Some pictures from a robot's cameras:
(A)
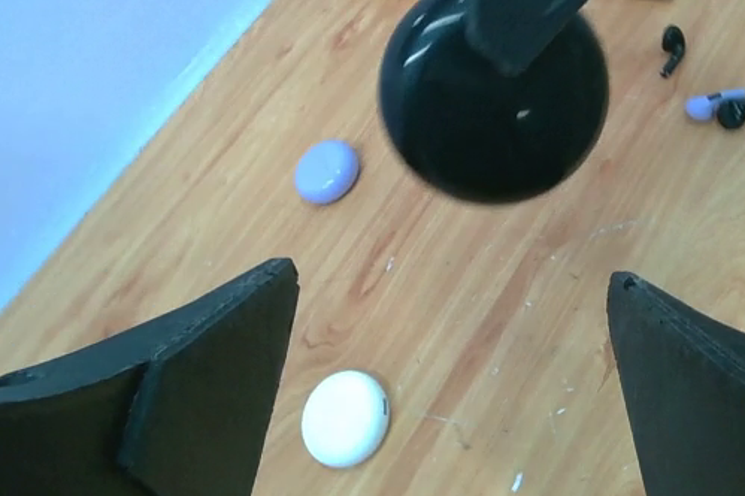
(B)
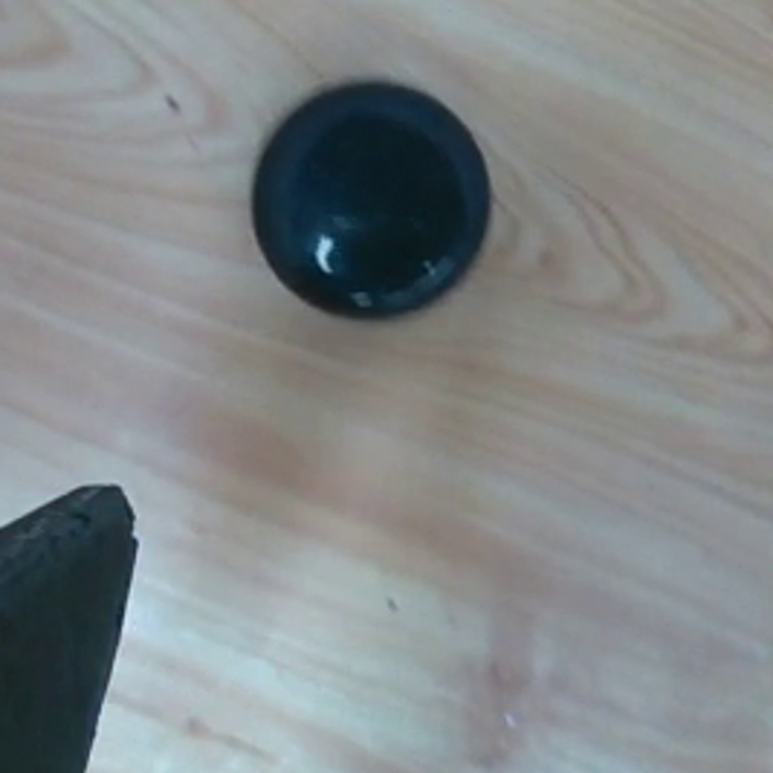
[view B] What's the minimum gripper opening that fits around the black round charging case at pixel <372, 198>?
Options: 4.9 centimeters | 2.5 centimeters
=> 4.9 centimeters
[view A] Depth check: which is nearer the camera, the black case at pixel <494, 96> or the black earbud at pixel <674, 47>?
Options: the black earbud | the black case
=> the black case
